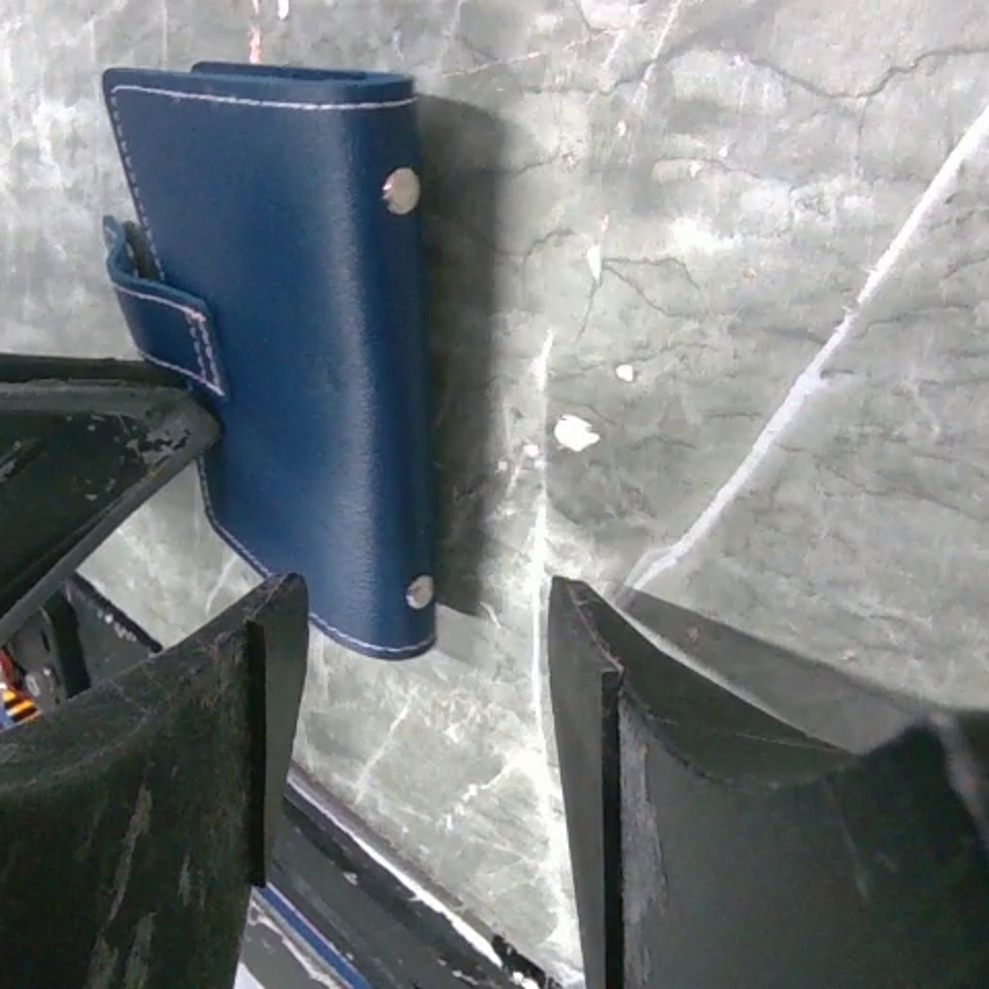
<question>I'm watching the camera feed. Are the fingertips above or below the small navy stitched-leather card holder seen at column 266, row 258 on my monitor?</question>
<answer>below</answer>
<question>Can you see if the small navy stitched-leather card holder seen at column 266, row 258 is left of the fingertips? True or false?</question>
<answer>true</answer>
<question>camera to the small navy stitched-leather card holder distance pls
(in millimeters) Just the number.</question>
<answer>153</answer>
